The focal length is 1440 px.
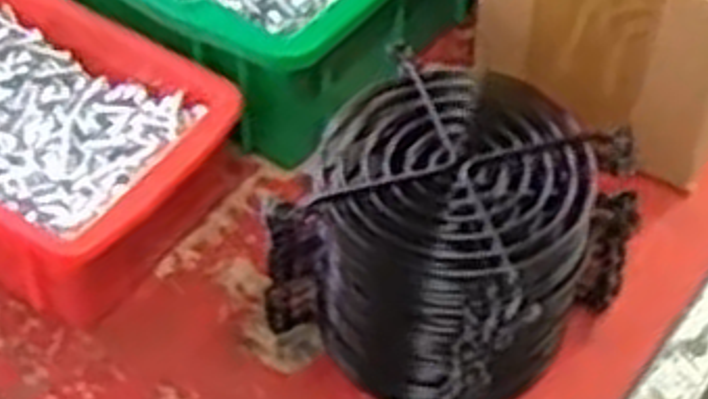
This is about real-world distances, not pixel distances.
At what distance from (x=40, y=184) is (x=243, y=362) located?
94mm

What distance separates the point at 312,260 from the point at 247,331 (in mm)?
36

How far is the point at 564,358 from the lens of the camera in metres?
0.503

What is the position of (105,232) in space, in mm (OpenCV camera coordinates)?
(-81, 11, 471)

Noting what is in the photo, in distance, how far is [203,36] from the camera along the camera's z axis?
52.3 cm

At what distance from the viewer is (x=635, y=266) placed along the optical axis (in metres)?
0.531

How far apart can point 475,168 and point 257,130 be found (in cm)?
13.3

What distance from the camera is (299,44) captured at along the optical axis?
511 mm

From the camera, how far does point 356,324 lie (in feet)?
1.646

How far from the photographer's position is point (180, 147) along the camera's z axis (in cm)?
49.7

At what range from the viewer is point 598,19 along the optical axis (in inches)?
20.31

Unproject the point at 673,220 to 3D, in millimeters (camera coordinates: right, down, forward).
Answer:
(122, 8, 546)

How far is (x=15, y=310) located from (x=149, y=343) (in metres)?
0.050

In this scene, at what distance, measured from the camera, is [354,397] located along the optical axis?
0.492m

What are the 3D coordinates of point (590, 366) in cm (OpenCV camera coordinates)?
(8.2, 5.8, 49.9)

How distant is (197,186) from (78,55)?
70 mm

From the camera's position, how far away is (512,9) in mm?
529
